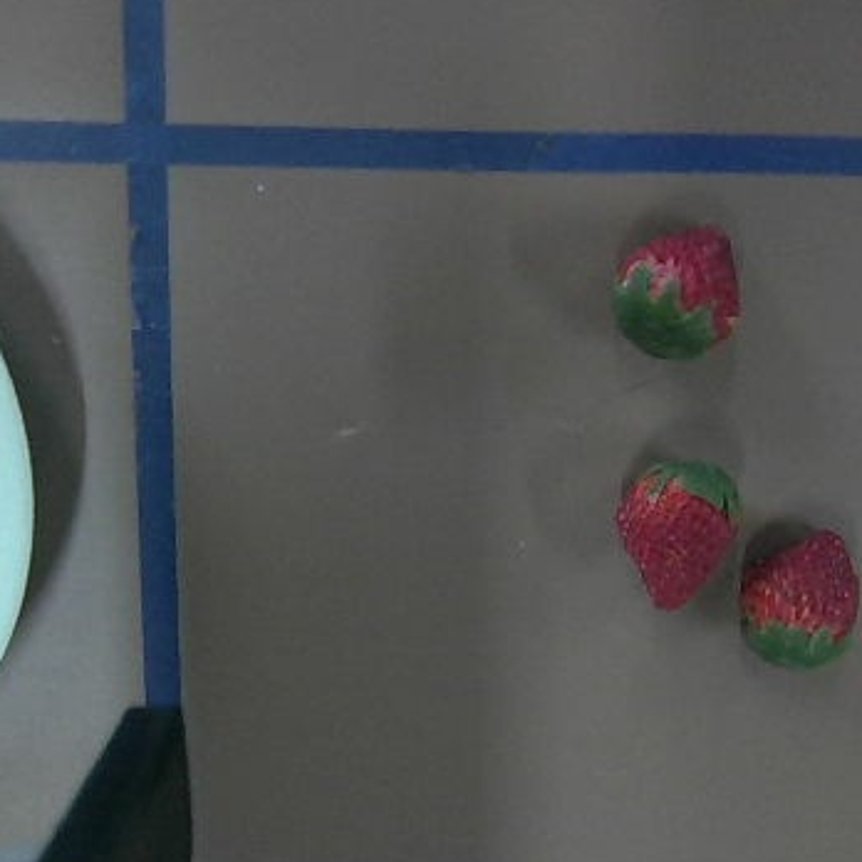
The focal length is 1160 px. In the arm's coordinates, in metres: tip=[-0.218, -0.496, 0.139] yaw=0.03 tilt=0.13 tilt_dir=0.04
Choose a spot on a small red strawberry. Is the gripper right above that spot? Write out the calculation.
Small red strawberry: pixel (679, 513)
Going straight down, the gripper lands at: (430, 478)
Gap right in the image: about 0.063 m
Gap up in the image: about -0.007 m
Image right, in the arm's axes = (cos(yaw), sin(yaw)) = (cos(0.03), sin(0.03)) = (1.000, 0.030)
Image up, in the arm's axes = (-sin(yaw), cos(yaw)) = (-0.030, 1.000)
Move = gap right * image right + gap up * image up = 0.063 * (1.000, 0.030) + (-0.007) * (-0.030, 1.000) = (0.063, -0.005) m
New position = tip + move = (-0.218, -0.496) + (0.063, -0.005) = (-0.155, -0.501) m
Length of the move = sqrt(0.063^2 + (-0.005)^2) = 0.063 m
Lined up (within 0.02 m)? 0.063 >= 0.02, so no
